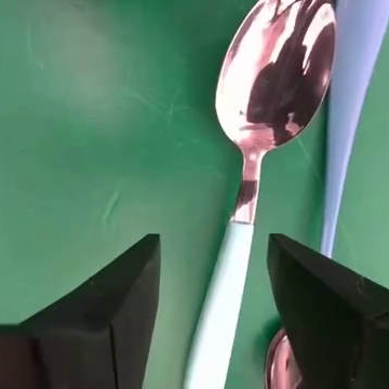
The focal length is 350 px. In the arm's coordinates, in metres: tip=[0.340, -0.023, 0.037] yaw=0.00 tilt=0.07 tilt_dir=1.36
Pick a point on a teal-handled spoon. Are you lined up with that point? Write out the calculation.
Teal-handled spoon: at (261, 132)
Going straight down, the gripper lands at: (213, 207)
Error right in the image ≈ 0.016 m
Error up in the image ≈ 0.033 m
Image right, in the arm's axes = (cos(yaw), sin(yaw)) = (cos(0.00), sin(0.00)) = (1.000, 0.000)
Image up, in the arm's axes = (-sin(yaw), cos(yaw)) = (0.000, 1.000)
Move = error right × image right + error up × image up = 0.016 × (1.000, 0.000) + 0.033 × (0.000, 1.000) = (0.016, 0.033) m
Goal = tip + move = (0.340, -0.023) + (0.016, 0.033) = (0.356, 0.010) m
Length of the move = √(0.016² + 0.033²) = 0.037 m
Lined up (within 0.02 m)? 0.037 ≥ 0.02, so no
